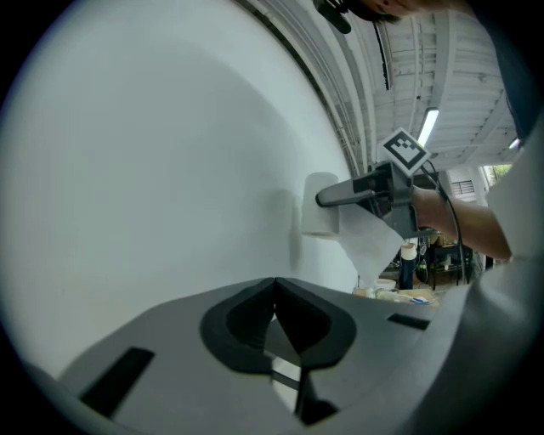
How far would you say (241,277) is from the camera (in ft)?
0.46

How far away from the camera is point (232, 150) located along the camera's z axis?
14.7cm

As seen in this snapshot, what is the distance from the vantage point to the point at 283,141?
0.25 meters

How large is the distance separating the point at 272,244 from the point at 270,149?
0.528ft

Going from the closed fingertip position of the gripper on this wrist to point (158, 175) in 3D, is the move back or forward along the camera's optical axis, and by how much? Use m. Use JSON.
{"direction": "back", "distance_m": 0.027}

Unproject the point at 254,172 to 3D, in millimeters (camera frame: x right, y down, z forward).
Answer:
(-26, -62, 174)

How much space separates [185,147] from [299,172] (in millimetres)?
245

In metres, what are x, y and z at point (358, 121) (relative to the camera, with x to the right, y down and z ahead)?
(0.951, -1.073, 1.081)

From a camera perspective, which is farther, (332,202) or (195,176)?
(332,202)

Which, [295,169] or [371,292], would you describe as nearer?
[295,169]

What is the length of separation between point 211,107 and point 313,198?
193 mm

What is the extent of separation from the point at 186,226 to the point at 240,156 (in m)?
0.11

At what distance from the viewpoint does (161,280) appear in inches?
2.99

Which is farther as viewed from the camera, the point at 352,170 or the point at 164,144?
the point at 352,170

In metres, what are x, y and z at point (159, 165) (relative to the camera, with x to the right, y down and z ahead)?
(-0.096, -0.044, 0.083)

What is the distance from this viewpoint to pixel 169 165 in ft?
0.30

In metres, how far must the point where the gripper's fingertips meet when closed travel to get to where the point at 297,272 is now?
0.15

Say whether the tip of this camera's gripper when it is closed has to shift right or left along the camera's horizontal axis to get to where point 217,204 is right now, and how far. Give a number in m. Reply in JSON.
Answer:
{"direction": "left", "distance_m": 0.066}

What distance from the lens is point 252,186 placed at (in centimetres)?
16.8

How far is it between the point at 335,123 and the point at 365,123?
36.5cm

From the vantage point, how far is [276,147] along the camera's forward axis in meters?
0.23

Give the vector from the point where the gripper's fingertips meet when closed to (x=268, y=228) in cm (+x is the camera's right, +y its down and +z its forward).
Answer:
(-1.5, -3.7, 7.6)

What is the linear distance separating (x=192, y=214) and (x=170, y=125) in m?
0.09

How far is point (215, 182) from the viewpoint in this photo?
127 millimetres

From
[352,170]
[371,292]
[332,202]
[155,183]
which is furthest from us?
[352,170]

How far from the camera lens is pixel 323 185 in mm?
196

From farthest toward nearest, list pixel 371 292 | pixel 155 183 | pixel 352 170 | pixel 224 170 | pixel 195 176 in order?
pixel 352 170, pixel 371 292, pixel 224 170, pixel 195 176, pixel 155 183
